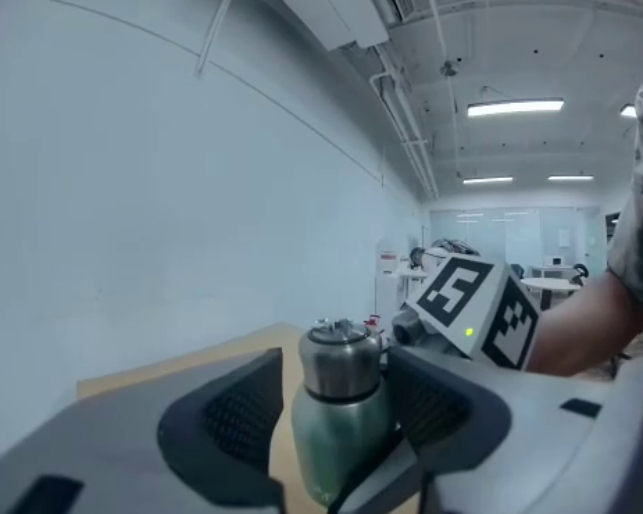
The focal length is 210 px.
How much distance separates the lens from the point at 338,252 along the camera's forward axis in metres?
1.875

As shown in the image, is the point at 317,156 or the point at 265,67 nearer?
the point at 265,67

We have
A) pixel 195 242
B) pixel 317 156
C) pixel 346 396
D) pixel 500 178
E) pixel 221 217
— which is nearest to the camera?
pixel 346 396

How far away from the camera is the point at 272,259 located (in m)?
1.244

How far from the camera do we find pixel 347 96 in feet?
6.538

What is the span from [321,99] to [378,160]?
1.430 m

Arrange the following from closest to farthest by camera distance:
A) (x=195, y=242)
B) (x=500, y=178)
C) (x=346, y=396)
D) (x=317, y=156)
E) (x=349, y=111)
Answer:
(x=346, y=396), (x=195, y=242), (x=317, y=156), (x=349, y=111), (x=500, y=178)

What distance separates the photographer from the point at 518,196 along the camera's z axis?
13.736 feet

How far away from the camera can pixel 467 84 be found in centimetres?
211.6

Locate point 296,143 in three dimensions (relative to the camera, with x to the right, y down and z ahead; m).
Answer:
(-0.187, -0.802, 1.367)

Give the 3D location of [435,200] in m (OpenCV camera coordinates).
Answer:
(3.279, -1.609, 5.400)

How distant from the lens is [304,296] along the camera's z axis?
149.5 centimetres

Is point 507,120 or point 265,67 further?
point 507,120

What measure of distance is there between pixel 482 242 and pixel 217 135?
6.248 metres

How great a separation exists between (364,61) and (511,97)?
2.664 m

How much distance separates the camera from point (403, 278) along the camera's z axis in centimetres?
283.5

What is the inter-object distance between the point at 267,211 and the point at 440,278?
1152mm

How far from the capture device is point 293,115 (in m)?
1.324

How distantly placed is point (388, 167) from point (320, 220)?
2215mm

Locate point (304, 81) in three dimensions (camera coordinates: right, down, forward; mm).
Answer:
(-160, -1425, 1385)

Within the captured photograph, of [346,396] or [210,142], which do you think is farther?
[210,142]

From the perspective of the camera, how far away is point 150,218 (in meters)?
0.695

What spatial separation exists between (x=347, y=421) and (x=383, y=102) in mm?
2550
